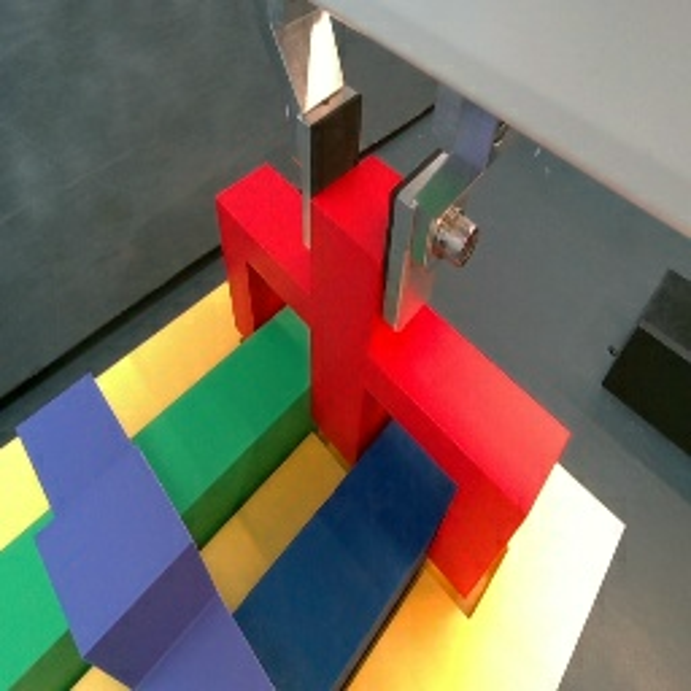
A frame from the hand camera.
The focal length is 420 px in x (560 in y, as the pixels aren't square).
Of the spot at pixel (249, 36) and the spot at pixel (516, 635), the spot at pixel (516, 635) is lower.
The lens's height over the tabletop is 23.4 cm.
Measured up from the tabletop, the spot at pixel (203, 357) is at 4.8 cm.
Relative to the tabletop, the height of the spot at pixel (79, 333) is 0.0 cm.
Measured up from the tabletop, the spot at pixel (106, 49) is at 9.8 cm.
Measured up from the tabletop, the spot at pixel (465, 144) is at 18.3 cm.
